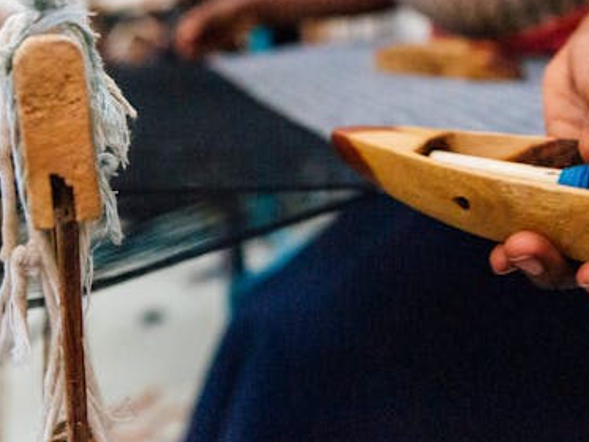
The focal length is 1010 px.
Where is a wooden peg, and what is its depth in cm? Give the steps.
Location: (56, 127)
Opposite edges: (45, 35), (52, 226)
Apparent span = sqrt((52 - 45)**2 + (226 - 35)**2) = 191 px
Actual span ~ 10.0 cm
Depth = focal length * actual span / apparent span = 1010 * 10.0 / 191 = 52.9 cm
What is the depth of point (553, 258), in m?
0.63
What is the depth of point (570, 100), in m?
0.74
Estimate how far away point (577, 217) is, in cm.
59.6
